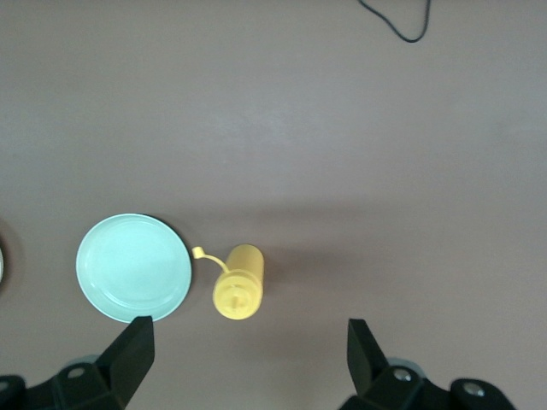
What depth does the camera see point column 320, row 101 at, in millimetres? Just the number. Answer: 559
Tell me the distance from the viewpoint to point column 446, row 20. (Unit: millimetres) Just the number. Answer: 543
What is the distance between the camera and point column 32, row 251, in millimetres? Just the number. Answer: 589
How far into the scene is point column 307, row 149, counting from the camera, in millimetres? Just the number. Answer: 569
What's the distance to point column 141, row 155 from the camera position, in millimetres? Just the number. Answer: 568
